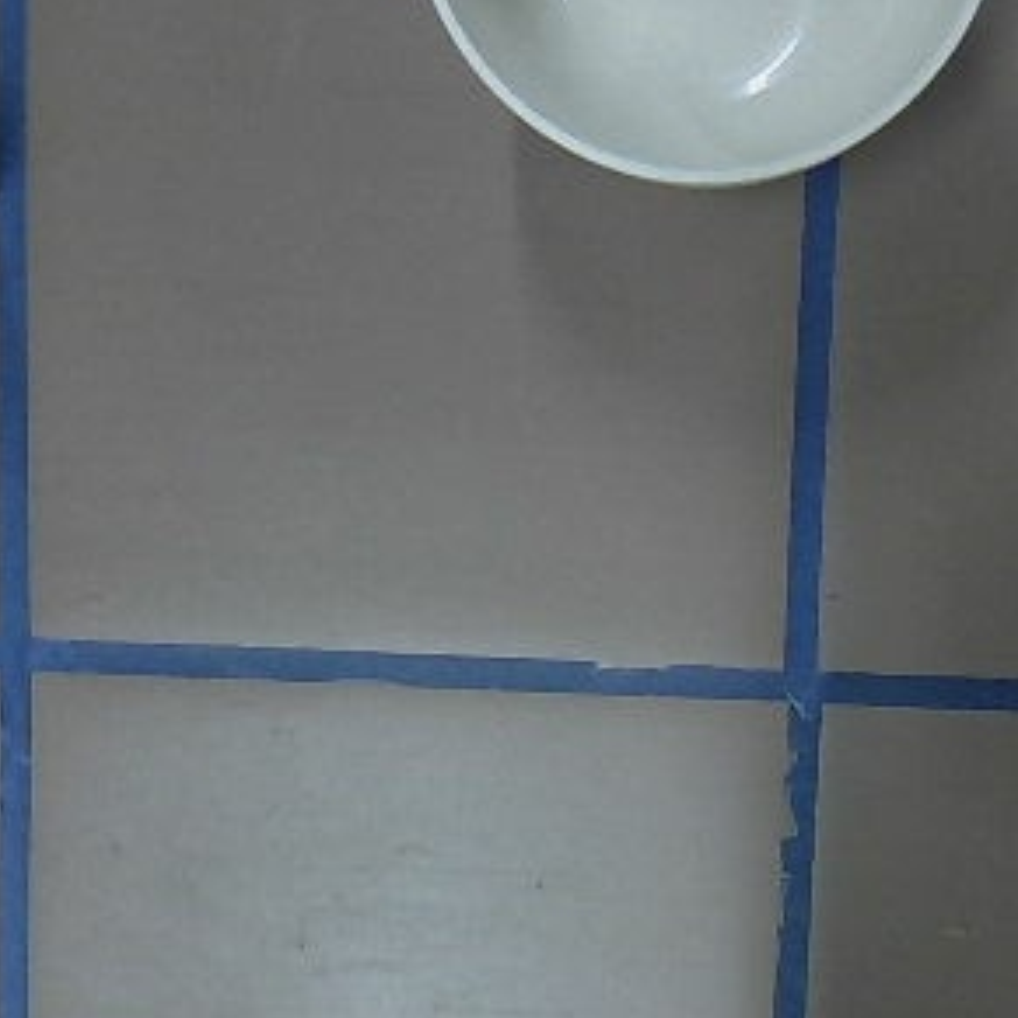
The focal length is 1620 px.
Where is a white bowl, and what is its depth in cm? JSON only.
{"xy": [687, 47], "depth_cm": 46.5}
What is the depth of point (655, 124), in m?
0.453
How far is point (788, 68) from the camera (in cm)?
46.3
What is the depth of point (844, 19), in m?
0.454
